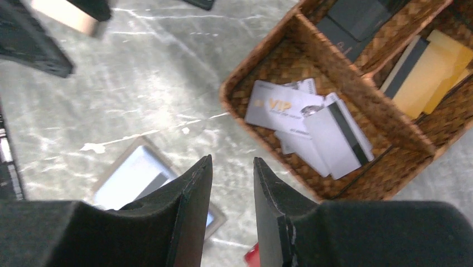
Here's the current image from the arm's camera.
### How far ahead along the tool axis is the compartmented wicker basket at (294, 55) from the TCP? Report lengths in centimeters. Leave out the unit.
18.2

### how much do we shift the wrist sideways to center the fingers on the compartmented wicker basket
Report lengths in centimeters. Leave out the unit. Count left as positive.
-7.1

